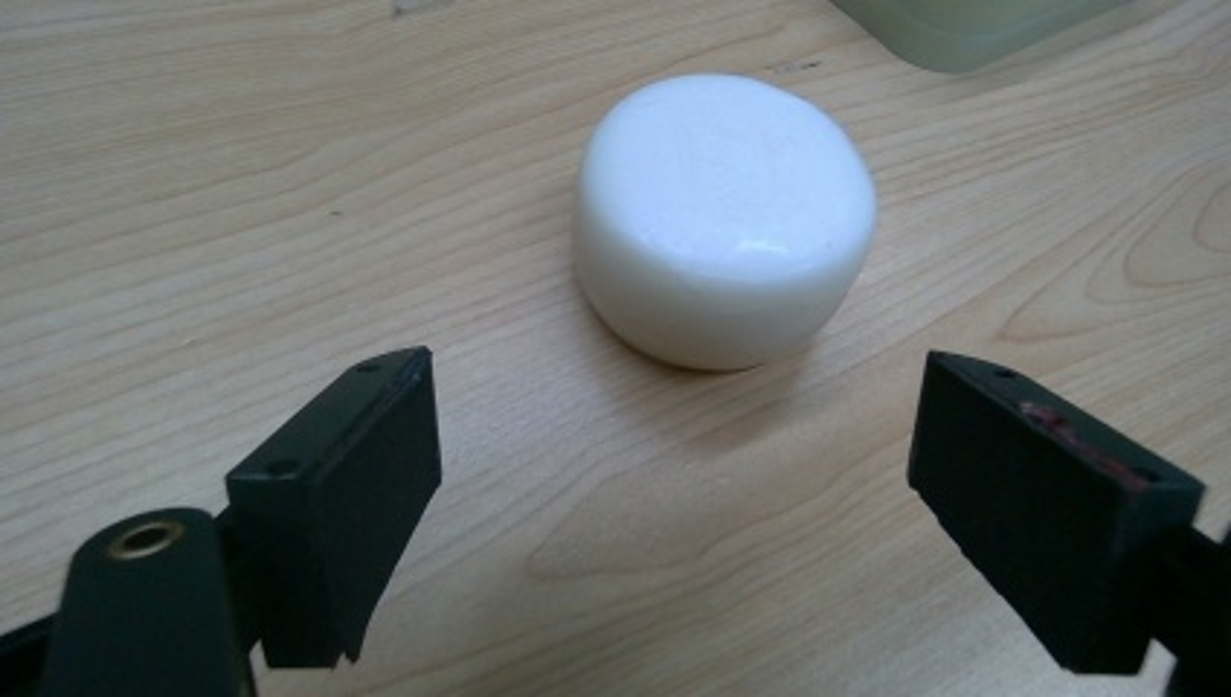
* **the round white soap bar grip opening (mm):** 61
* **depth to the round white soap bar (mm):** 127
